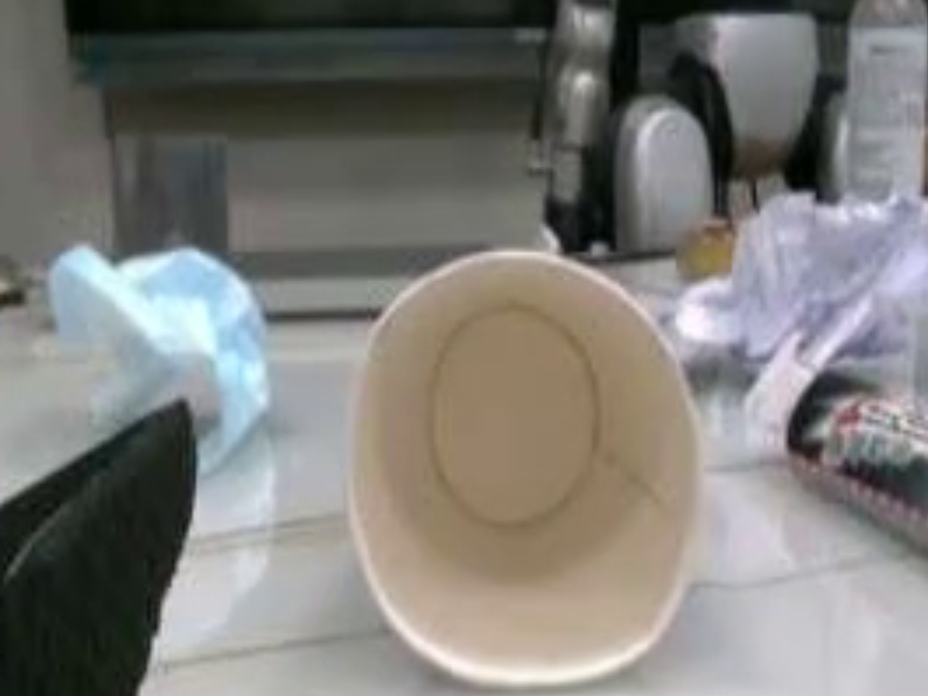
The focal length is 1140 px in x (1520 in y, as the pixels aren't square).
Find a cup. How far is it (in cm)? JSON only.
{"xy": [516, 466], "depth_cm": 38.8}
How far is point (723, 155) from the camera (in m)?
1.107
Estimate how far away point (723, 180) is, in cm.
111.4
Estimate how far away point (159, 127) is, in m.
2.520
